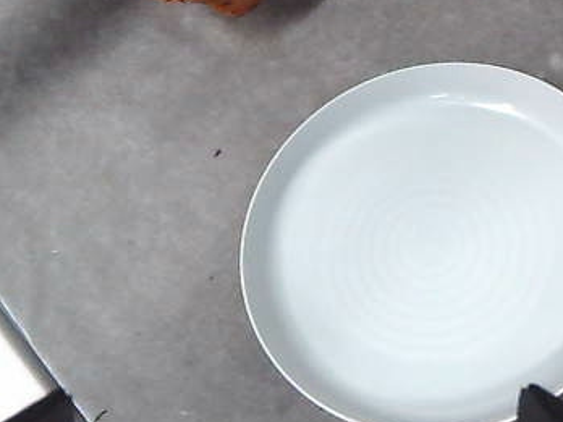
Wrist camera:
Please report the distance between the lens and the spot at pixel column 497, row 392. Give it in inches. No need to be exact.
12 in
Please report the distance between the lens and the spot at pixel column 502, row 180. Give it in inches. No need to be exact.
14 in
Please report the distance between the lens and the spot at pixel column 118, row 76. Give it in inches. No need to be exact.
19 in
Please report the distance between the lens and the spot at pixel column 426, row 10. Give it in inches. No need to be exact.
16 in
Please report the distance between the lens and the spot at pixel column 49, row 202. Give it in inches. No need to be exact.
18 in
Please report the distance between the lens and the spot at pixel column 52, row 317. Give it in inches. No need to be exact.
17 in
